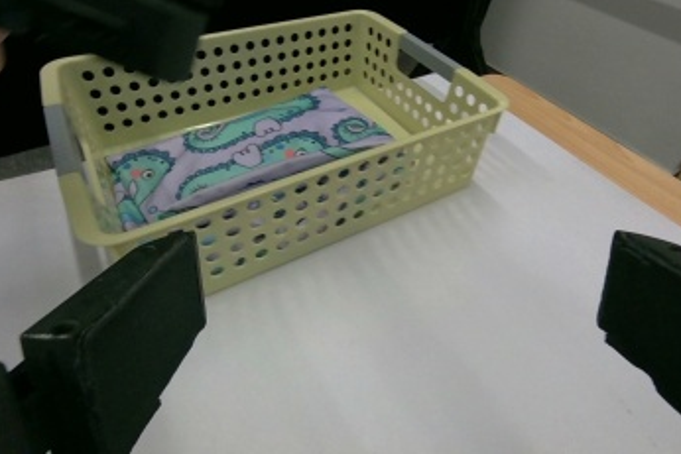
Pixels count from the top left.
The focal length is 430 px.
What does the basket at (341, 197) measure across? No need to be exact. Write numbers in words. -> Two hundred eighty millimetres
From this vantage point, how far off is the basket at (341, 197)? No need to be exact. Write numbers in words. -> Two hundred eighty-four millimetres
